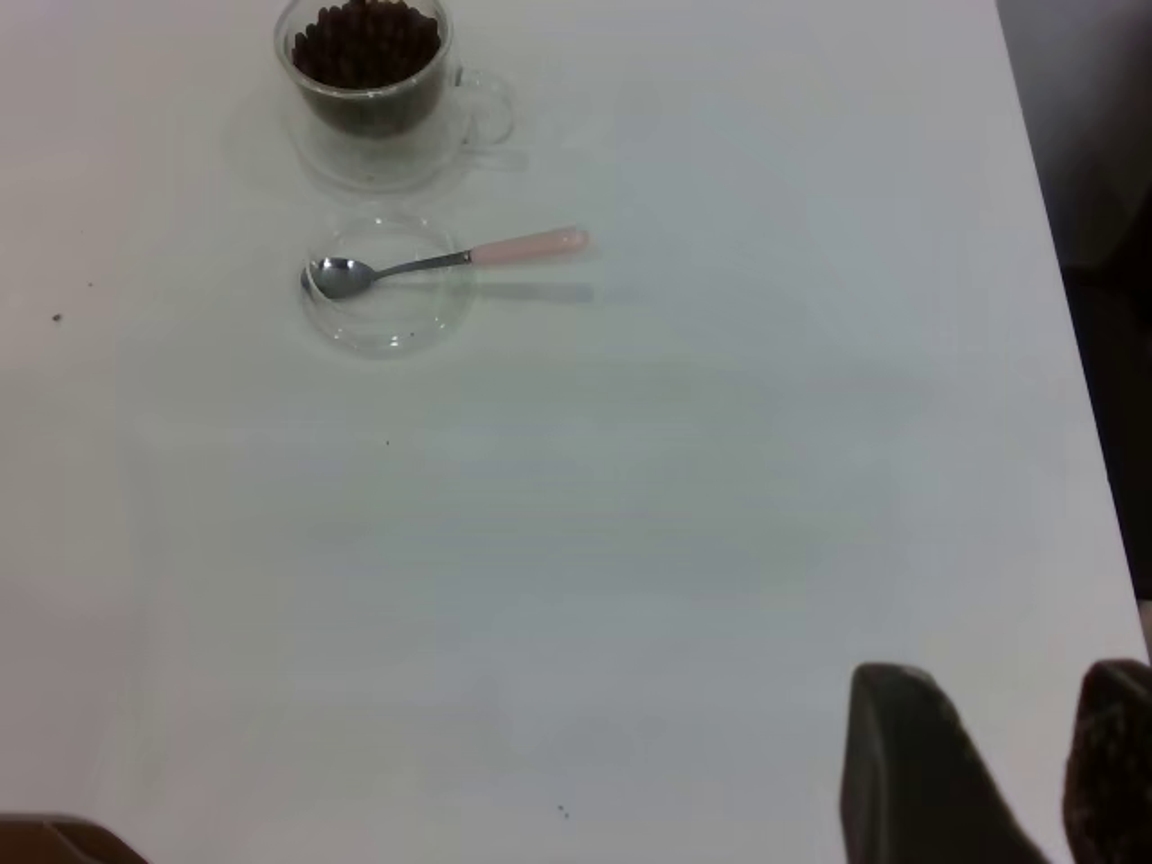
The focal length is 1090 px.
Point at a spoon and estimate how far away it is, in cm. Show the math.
Pixel: (342, 278)
Opposite edges: (314, 281), (583, 247)
Span in the image = √((583 - 314)² + (281 - 247)²) = 271 px
Real span ≈ 14.1 cm
Distance from the camera = focal length · real span / span in the image = 1090 · 14.1 / 271 = 56.7 cm
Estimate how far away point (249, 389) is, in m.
0.540
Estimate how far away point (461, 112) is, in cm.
62.9
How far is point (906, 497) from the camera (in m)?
0.514
